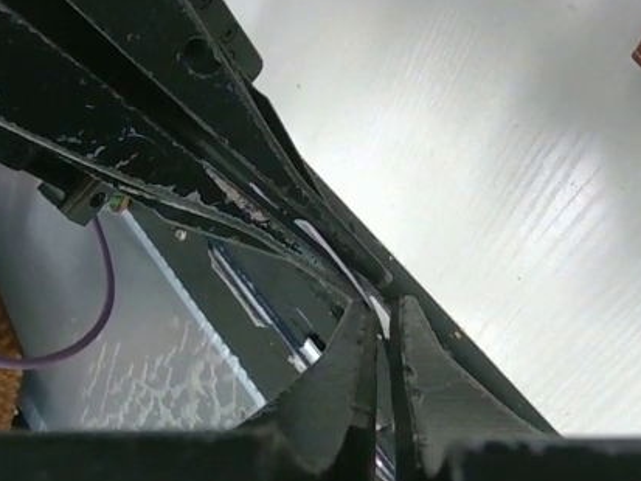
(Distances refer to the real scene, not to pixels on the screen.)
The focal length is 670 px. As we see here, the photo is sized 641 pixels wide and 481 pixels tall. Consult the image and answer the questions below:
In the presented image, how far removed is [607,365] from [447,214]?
0.101 meters

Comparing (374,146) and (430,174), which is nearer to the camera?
(430,174)

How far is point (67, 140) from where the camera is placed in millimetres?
152

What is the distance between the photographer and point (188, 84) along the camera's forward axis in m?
0.160

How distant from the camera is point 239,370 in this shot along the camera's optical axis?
1.549 feet

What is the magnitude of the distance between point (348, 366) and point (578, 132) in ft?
0.664

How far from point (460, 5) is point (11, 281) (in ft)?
2.072

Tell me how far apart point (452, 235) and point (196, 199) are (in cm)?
18.1

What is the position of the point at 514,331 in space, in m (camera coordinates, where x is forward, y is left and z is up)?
(0.305, -0.091, -0.042)

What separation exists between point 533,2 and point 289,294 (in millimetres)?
227

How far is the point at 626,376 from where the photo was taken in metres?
0.267

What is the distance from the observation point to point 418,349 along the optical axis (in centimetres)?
10.8

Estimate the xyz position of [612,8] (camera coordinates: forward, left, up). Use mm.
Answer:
(245, -112, 89)

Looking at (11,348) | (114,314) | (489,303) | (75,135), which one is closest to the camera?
(75,135)

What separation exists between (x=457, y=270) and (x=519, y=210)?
0.157ft

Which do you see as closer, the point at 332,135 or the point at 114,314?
the point at 332,135

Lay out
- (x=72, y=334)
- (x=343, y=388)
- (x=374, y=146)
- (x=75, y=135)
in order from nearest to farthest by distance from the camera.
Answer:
(x=343, y=388) → (x=75, y=135) → (x=374, y=146) → (x=72, y=334)

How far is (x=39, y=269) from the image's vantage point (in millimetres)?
703

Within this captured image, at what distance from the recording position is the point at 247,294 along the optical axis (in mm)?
447

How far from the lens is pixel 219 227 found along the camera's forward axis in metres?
0.213

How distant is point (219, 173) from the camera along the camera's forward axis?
16.8cm

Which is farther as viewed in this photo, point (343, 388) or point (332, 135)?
point (332, 135)

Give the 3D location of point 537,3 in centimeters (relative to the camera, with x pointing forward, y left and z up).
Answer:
(26.7, -9.0, 9.8)
